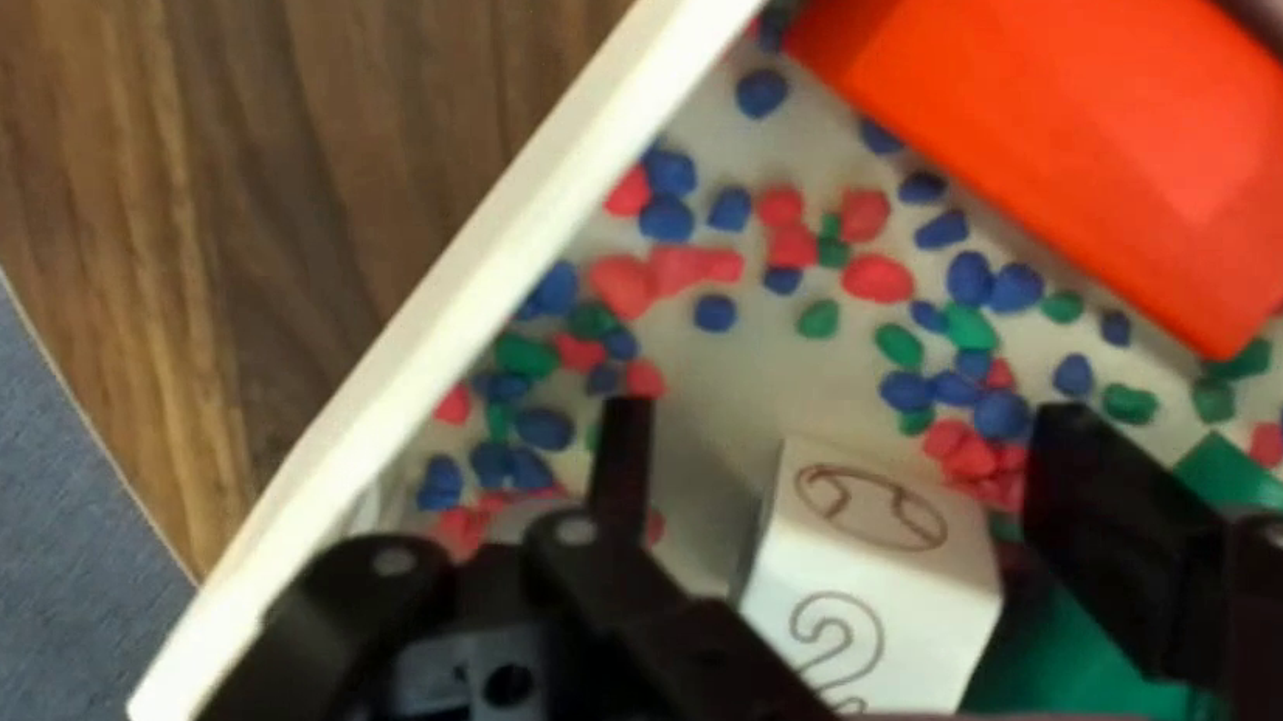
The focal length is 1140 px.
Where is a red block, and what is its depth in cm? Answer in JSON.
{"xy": [1092, 89], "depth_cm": 13.3}
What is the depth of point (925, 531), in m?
0.162
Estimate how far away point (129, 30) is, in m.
0.151
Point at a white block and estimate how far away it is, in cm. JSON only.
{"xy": [883, 572], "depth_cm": 15.3}
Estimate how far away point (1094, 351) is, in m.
0.166
